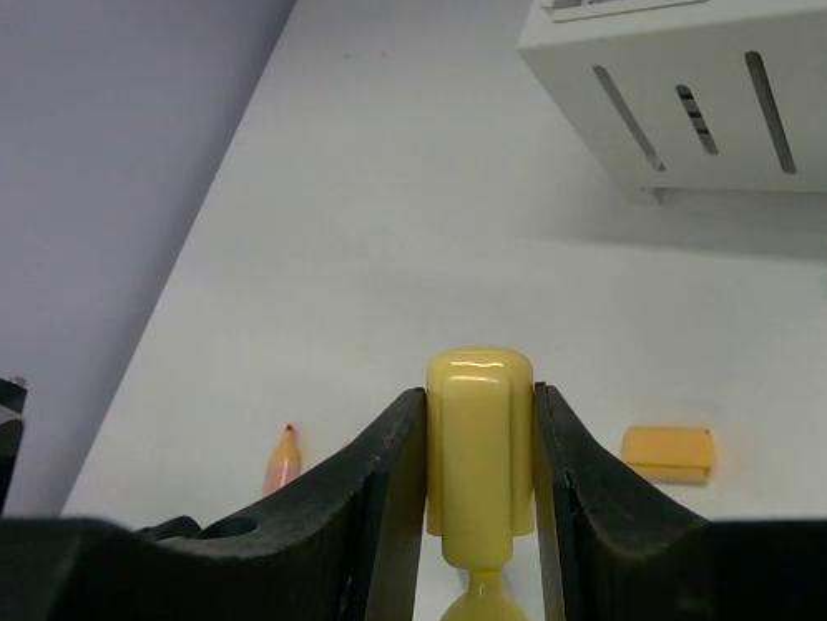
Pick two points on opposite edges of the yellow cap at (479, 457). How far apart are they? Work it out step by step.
Physical size ≈ 4.6 cm
Endpoints: (479, 349), (481, 568)
Size in pixels = √((481 - 479)² + (568 - 349)²) = 219 px
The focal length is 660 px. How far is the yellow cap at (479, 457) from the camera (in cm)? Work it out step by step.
Depth = focal length × physical size / size in pixels = 660 × 4.6 / 219 = 13.9 cm
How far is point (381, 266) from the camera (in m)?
0.467
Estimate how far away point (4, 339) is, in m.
0.548
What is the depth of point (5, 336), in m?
0.549
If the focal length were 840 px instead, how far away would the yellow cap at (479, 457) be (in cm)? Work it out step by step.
Depth = focal length × physical size / size in pixels = 840 × 4.6 / 219 = 17.6 cm
